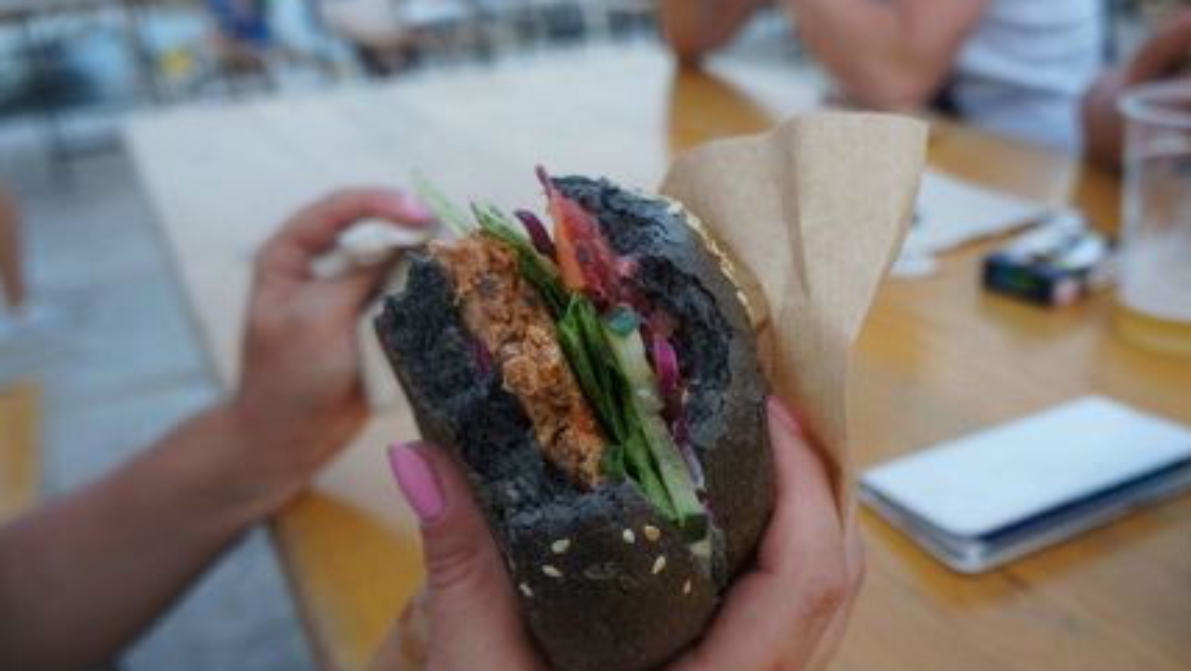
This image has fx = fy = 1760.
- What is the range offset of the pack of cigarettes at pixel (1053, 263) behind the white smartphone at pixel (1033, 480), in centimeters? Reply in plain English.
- Behind the white smartphone at pixel (1033, 480), at a greater camera distance, sits the pack of cigarettes at pixel (1053, 263), by 17.7 centimetres.
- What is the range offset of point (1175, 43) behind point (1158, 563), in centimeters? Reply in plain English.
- Behind point (1158, 563), at a greater camera distance, sits point (1175, 43), by 30.3 centimetres.
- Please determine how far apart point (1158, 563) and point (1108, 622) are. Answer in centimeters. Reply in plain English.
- The vector from point (1158, 563) to point (1108, 622) has a length of 4.0 centimetres.
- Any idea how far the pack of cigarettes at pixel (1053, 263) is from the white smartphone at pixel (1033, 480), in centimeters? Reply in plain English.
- A straight line from the pack of cigarettes at pixel (1053, 263) to the white smartphone at pixel (1033, 480) would be 20.4 centimetres long.
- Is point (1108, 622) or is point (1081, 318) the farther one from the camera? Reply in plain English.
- Between point (1108, 622) and point (1081, 318), the one lying at greater depth is point (1081, 318).
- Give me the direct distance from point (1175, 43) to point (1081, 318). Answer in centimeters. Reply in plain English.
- Point (1175, 43) and point (1081, 318) are 21.0 centimetres apart.
